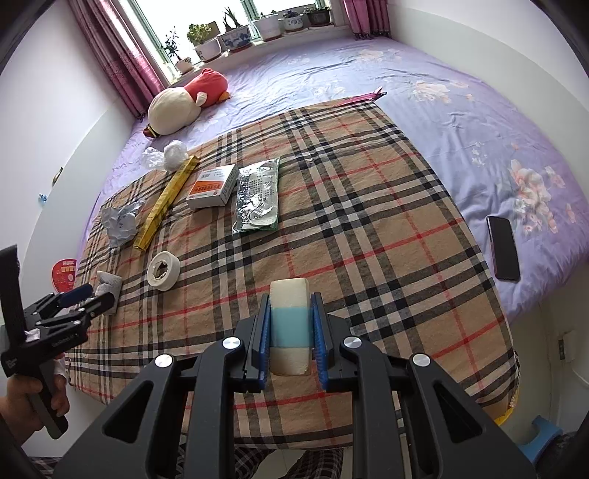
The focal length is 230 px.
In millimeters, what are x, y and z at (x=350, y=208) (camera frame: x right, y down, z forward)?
(48, -29, 186)

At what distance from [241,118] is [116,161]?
3.093 feet

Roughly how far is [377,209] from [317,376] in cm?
13.6

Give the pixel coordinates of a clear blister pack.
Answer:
[258,193]

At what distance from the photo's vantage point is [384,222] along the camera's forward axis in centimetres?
17.0

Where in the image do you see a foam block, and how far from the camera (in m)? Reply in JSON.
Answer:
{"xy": [289, 317], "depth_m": 0.103}

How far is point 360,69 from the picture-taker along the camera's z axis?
2.914 feet

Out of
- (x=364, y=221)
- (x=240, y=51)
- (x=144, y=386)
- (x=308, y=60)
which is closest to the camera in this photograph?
(x=144, y=386)

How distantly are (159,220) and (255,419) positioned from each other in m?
0.246

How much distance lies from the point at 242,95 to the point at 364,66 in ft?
2.272

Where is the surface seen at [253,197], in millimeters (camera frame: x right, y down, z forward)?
(-38, -43, 212)

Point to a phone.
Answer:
[503,248]

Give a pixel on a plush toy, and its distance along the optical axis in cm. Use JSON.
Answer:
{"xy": [188, 101], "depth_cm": 92.5}

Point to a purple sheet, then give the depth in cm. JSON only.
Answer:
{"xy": [460, 111], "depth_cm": 56.5}

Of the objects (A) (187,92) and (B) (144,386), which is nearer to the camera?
(B) (144,386)

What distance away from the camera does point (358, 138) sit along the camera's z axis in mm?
231

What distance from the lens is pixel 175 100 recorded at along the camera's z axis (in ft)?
2.885

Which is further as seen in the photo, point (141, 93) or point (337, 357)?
point (141, 93)

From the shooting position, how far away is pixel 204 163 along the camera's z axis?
295 mm

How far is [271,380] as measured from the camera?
5.29 inches

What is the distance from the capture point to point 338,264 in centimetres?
16.5

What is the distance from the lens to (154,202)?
287mm
